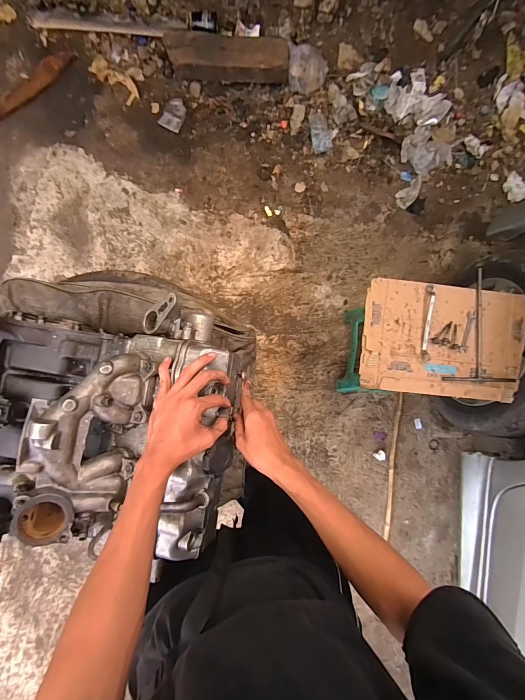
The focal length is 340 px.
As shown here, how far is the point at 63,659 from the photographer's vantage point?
0.941 ft

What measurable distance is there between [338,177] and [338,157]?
2.78 inches

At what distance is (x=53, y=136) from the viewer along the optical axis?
123.8cm

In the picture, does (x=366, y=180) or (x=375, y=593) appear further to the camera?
(x=366, y=180)

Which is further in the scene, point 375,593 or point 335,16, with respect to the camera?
point 335,16

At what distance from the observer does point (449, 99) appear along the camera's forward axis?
1261mm

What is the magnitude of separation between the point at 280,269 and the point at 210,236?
29.4 cm

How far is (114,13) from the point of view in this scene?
1.189 m

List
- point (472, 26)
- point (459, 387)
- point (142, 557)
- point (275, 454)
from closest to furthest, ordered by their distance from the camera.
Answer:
point (142, 557) → point (275, 454) → point (459, 387) → point (472, 26)

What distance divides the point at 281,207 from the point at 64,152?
31.77 inches

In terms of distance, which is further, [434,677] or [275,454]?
[275,454]

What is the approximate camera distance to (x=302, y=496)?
0.444 m

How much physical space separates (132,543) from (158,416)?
6.03 inches

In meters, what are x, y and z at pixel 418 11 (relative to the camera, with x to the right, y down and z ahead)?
(0.516, -1.119, 1.162)

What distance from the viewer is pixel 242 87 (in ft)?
4.218

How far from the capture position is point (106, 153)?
1.256m

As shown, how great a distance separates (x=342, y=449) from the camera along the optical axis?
1300mm

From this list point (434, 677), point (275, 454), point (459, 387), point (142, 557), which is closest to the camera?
point (434, 677)

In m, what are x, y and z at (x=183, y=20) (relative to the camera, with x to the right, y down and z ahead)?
(-0.267, -1.119, 1.190)

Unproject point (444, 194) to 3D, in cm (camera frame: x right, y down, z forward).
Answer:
(69.7, -59.2, 130.9)

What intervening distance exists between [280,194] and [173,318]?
0.967 meters

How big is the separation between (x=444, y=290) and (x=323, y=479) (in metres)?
0.814

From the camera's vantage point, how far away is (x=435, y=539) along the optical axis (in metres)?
1.273
